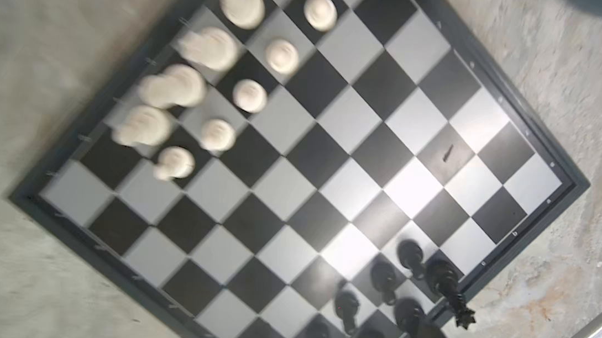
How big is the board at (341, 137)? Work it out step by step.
Real size ≈ 24.6 cm
Edge pixels: (175, 331), (452, 10)
Size in pixels = √((452 - 175)² + (331 - 10)²) = 424 px
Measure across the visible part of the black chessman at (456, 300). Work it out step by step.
Real size ≈ 4.2 cm
Edge pixels: (432, 261), (471, 323)
Size in pixels = √((471 - 432)² + (323 - 261)²) = 73 px
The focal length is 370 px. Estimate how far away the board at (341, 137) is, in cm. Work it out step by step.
Distance = focal length · real size / size in pixels = 370 · 24.6 / 424 = 21.5 cm
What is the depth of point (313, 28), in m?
0.204
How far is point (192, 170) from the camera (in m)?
0.214
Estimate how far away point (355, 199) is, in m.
0.227
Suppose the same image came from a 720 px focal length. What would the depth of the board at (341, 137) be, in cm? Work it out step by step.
Distance = focal length · real size / size in pixels = 720 · 24.6 / 424 = 41.8 cm
